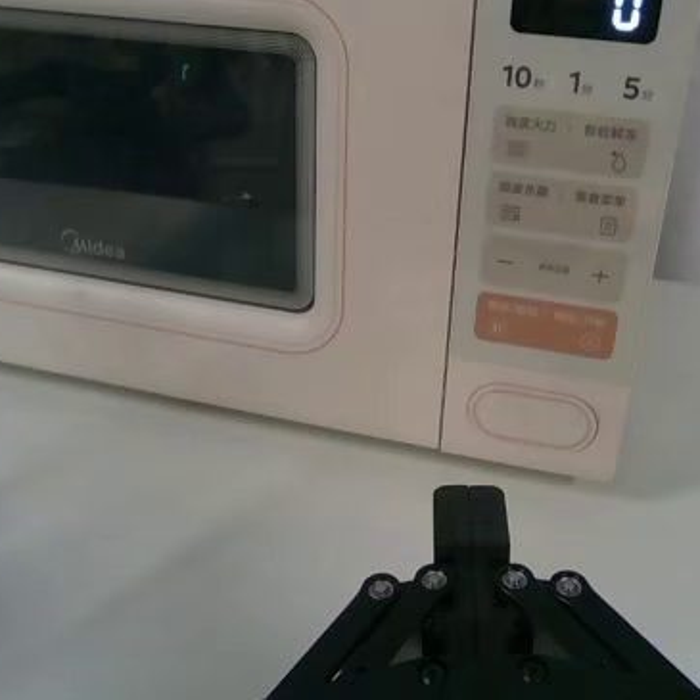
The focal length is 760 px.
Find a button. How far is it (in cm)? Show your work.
Location: (514, 413)
Edges: (468, 407), (597, 427)
Size in pixels = sqrt((597 - 468)^2 + (427 - 407)^2) = 131 px
Actual size ≈ 5.7 cm
Distance from the camera = focal length * actual size / size in pixels = 760 * 5.7 / 131 = 33.1 cm
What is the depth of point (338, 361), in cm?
35.0
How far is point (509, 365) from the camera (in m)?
0.33
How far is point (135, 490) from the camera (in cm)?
33.4
